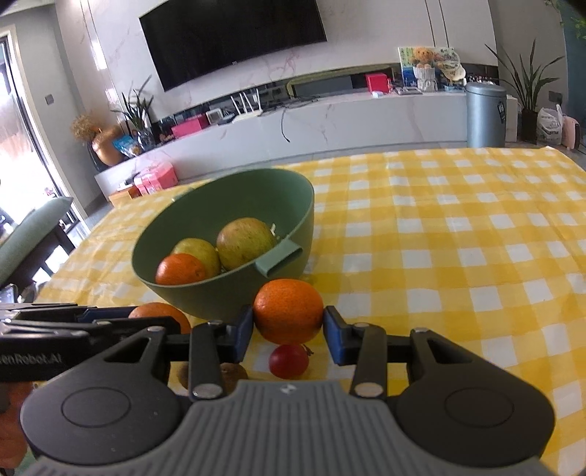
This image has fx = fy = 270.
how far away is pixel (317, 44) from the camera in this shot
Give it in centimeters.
138.4
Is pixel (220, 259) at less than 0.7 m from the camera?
yes
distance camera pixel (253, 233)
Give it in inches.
10.3
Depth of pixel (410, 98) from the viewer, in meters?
1.296
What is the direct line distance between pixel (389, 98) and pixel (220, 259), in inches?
59.0
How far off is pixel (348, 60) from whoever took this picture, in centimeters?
142.6
